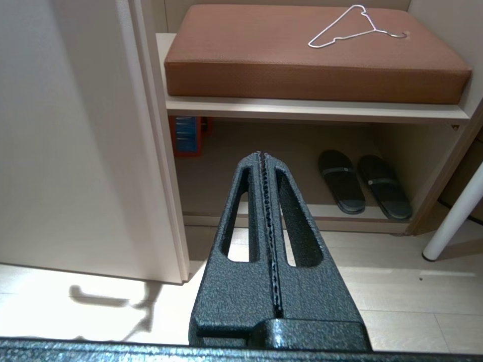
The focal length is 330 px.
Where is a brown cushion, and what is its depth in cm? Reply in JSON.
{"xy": [308, 56], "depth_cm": 74.6}
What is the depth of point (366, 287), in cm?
89.2
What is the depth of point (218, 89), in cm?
77.0
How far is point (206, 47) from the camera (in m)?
0.773
